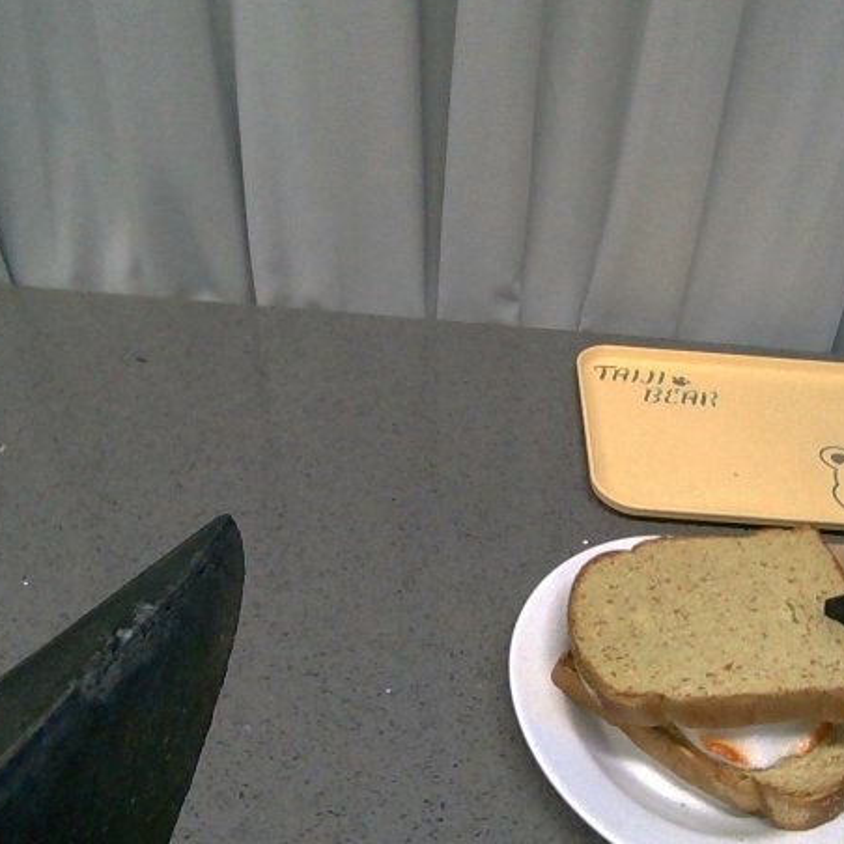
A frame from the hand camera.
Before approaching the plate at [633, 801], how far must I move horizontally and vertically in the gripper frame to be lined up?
Right 5.7 cm / down 24.7 cm.
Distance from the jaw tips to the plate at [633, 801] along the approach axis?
About 11.6 cm.
